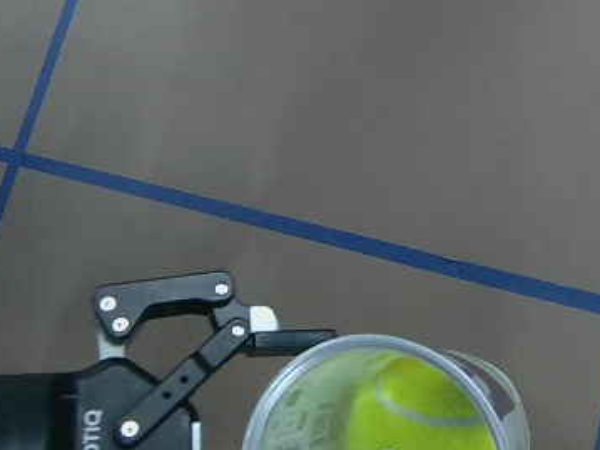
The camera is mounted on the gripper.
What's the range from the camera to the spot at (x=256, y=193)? 47.8 cm, roughly.
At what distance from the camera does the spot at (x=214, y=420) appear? Depth: 46.2 cm.
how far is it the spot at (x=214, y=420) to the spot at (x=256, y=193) The distance is about 13.6 cm.
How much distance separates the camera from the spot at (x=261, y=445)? Close to 26.1 cm.
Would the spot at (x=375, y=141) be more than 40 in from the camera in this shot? No
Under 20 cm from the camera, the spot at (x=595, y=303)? No
